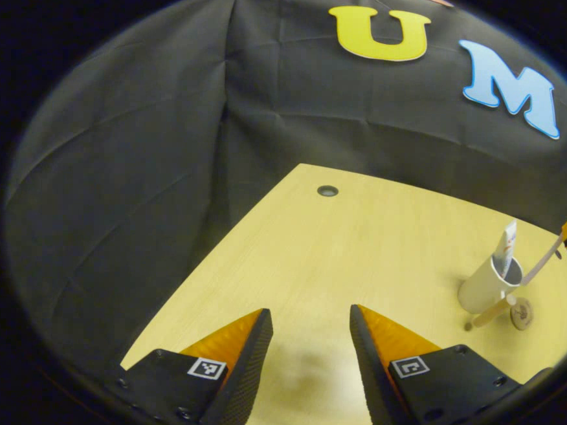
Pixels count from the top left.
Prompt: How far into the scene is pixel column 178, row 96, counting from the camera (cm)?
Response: 53.1 centimeters.

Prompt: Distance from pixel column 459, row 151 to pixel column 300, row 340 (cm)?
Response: 70.2 centimeters.

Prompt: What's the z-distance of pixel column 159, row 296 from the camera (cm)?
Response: 67.5 centimeters.

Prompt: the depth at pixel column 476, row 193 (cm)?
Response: 46.1 centimeters.

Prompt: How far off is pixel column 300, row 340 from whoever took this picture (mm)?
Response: 230 millimeters.

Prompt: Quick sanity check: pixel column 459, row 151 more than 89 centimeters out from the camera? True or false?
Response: False.

